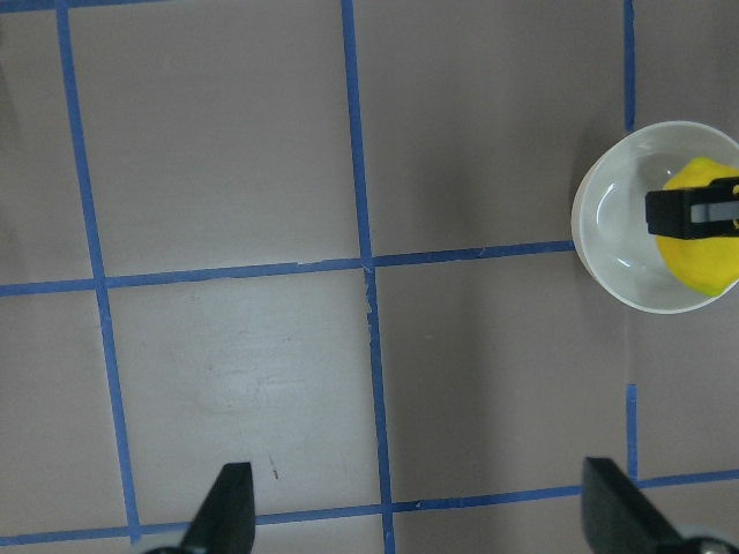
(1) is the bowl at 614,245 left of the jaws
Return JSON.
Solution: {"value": false}
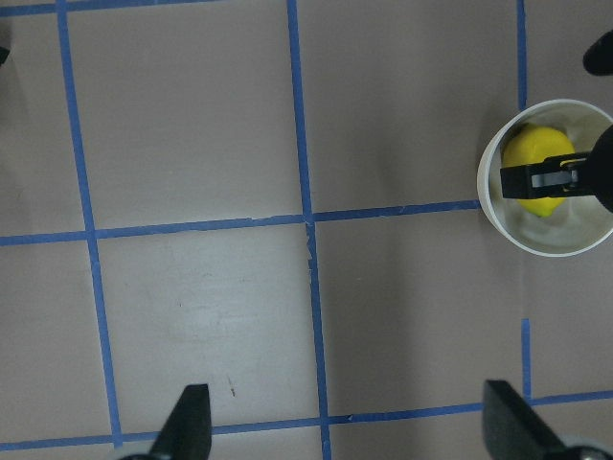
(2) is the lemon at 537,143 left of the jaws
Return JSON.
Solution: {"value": false}
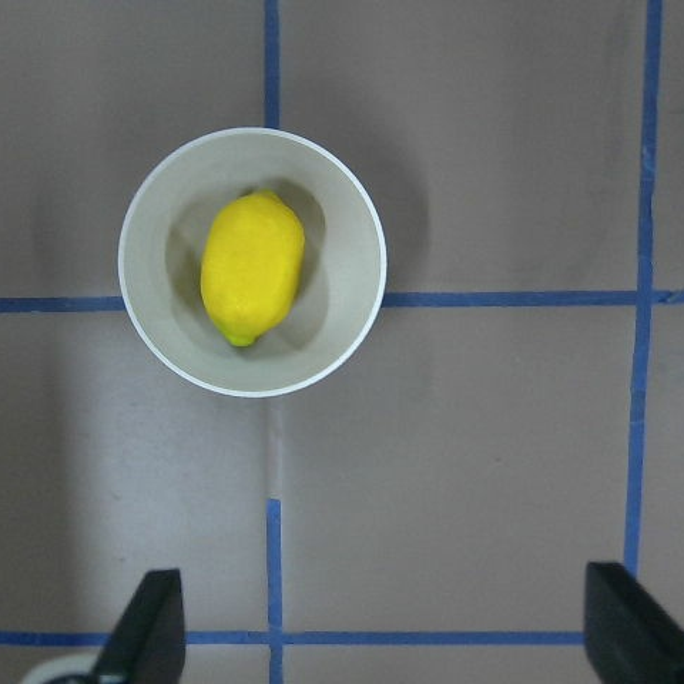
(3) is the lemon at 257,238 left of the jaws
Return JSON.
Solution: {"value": true}
